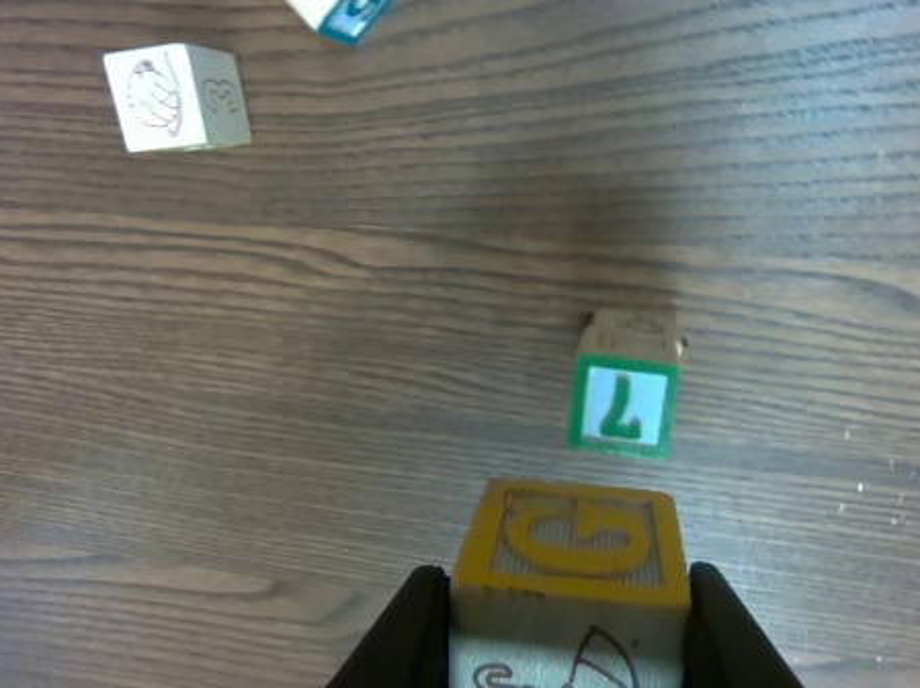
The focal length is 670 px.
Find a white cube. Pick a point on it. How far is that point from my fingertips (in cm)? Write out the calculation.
Where the fingertips would meet: pixel (541, 605), depth ≈ 9.5 cm
White cube: pixel (179, 93), depth ≈ 21.1 cm
Ahead = object depth − fingertip depth = 21.1 − 9.5 = 11.6 cm
Right of the fingertips ≈ -11.7 cm
Down from the fingertips ≈ -12.2 cm
Straight-line distance = √(ahead² + right² + down²) = √(11.6² + (-11.7)² + (-12.2)²) = 20.5 cm
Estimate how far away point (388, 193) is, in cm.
24.1
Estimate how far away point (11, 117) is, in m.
0.252
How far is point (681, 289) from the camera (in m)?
0.237
